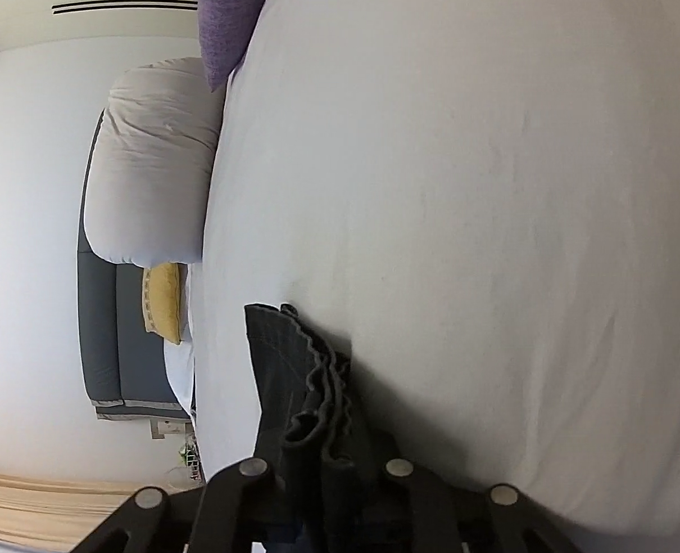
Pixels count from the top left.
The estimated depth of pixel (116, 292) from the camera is 1.71 m.
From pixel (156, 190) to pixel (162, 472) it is 2.12 m.
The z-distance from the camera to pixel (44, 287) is 1.57 m.
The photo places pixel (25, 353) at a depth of 1.50 m.
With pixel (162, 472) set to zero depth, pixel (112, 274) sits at -0.26 m.
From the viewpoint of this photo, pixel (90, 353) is 1.64 m away.
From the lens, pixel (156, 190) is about 0.81 m away.
